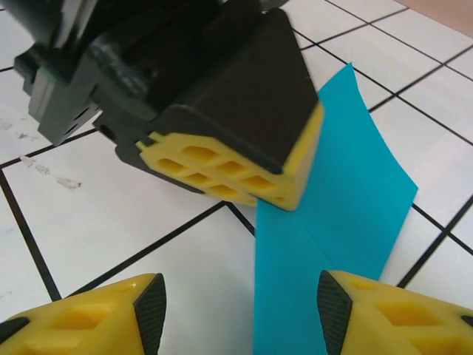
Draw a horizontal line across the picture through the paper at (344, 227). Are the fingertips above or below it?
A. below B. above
A
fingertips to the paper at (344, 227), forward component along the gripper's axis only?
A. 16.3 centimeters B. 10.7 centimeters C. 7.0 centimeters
C
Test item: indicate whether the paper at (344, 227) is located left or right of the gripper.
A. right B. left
A
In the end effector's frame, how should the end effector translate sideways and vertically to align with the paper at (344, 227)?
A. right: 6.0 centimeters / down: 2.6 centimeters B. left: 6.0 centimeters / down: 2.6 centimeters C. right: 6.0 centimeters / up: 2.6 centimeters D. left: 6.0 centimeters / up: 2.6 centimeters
A
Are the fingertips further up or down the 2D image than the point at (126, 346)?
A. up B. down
A
